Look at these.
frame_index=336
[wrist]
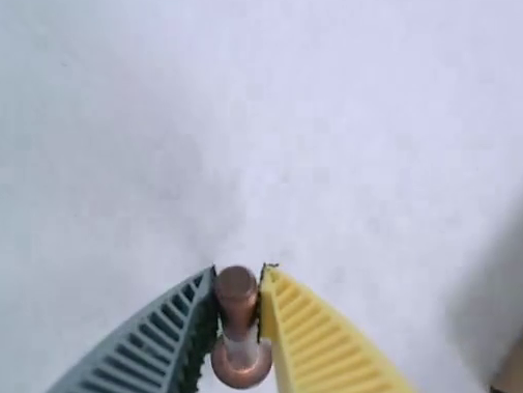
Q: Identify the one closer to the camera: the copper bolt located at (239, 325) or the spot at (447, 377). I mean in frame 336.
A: the copper bolt located at (239, 325)
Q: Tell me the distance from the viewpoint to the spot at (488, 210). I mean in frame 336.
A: about 19.3 cm
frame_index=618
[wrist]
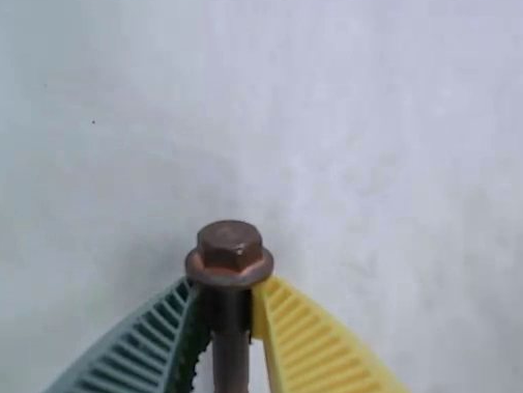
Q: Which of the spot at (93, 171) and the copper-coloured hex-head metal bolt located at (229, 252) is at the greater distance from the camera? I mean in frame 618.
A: the spot at (93, 171)
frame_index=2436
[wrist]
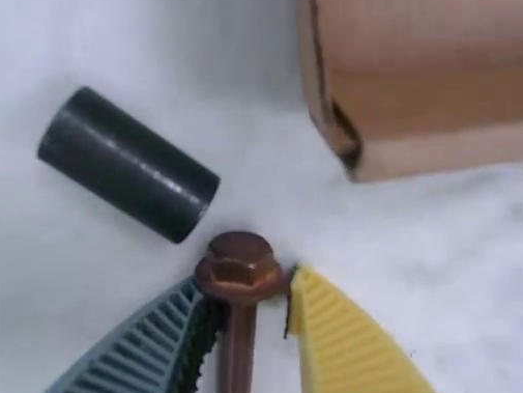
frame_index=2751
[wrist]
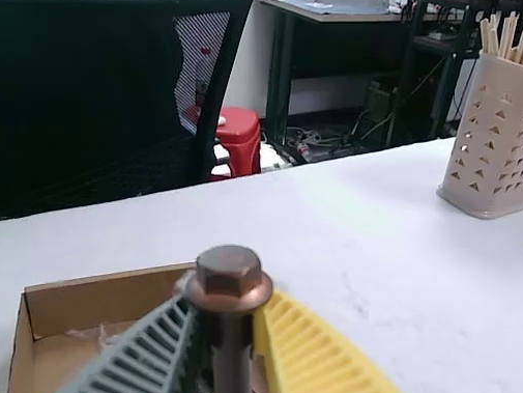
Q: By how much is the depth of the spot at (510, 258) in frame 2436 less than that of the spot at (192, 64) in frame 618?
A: 2.7 cm
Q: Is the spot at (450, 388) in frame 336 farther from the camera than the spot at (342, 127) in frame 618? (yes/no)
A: yes
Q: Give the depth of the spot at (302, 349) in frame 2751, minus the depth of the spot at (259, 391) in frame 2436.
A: -4.2 cm
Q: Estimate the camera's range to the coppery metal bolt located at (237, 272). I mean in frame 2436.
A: about 10.7 cm
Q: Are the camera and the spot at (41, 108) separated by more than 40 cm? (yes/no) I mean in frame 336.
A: no
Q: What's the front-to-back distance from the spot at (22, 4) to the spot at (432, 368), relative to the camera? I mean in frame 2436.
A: about 3.1 cm
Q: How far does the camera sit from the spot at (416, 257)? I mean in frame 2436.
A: about 12.4 cm
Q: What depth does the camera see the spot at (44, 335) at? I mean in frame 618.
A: about 14.6 cm
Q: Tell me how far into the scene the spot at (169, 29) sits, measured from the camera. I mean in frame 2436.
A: about 10.6 cm
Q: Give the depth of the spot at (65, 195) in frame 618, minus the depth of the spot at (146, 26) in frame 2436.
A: 4.2 cm
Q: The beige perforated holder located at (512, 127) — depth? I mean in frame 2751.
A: about 44.3 cm
